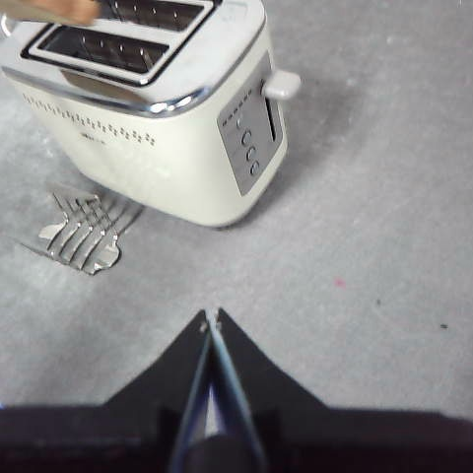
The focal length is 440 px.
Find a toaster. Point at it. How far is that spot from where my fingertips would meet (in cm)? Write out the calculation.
Where the fingertips would meet: at (215, 341), depth ≈ 12.3 cm
Toaster: at (161, 96), depth ≈ 32.8 cm
Forward = object depth − fingertip depth = 32.8 − 12.3 = 20.5 cm
Right of the fingertips ≈ -3.8 cm
Down from the fingertips ≈ -13.2 cm
Straight-line distance = √(forward² + right² + down²) = √(20.5² + (-3.8)² + (-13.2)²) = 24.7 cm
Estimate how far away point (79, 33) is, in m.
0.408
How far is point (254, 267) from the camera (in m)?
0.440
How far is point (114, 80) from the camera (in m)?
0.354
